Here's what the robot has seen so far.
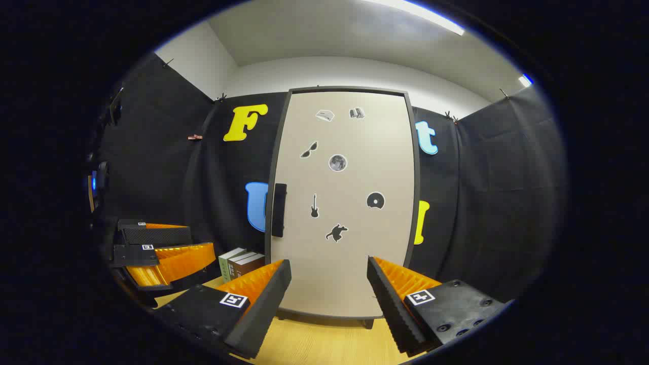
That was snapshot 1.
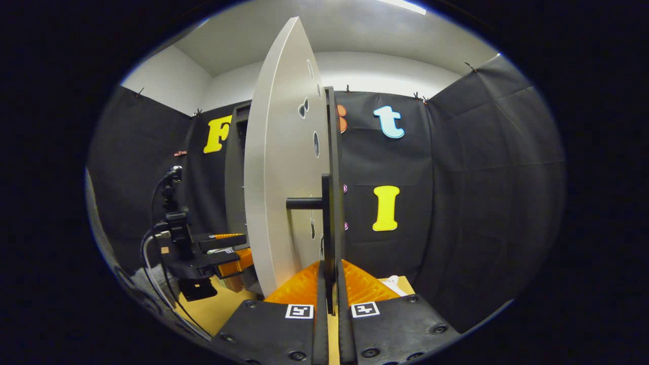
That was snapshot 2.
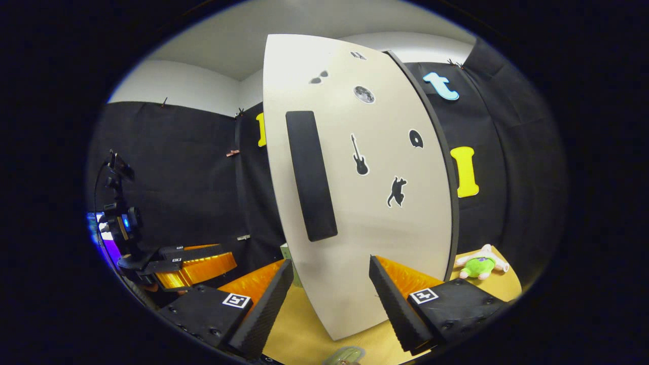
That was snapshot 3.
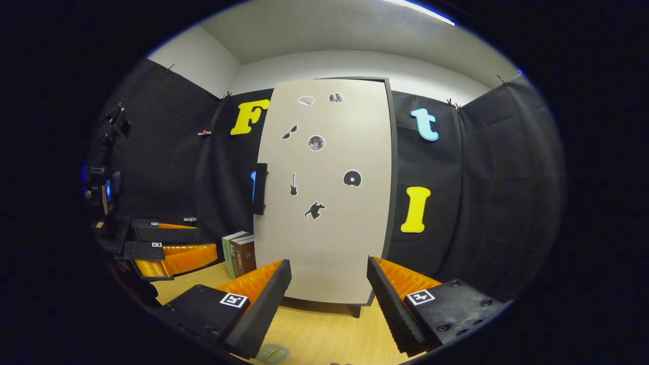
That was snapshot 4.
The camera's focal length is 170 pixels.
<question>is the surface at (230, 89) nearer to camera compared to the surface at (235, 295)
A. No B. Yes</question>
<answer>A</answer>
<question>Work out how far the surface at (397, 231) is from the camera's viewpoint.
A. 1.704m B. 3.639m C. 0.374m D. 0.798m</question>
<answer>D</answer>
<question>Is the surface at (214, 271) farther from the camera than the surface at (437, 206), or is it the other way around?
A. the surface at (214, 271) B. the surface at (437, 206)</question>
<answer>B</answer>
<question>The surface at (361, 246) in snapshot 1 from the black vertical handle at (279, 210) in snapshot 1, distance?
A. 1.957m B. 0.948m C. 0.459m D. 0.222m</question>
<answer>D</answer>
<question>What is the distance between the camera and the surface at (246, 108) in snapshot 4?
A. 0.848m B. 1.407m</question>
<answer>A</answer>
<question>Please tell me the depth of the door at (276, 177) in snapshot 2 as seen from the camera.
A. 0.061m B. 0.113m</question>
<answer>B</answer>
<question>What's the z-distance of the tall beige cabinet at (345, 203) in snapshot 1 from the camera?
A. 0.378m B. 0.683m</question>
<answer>A</answer>
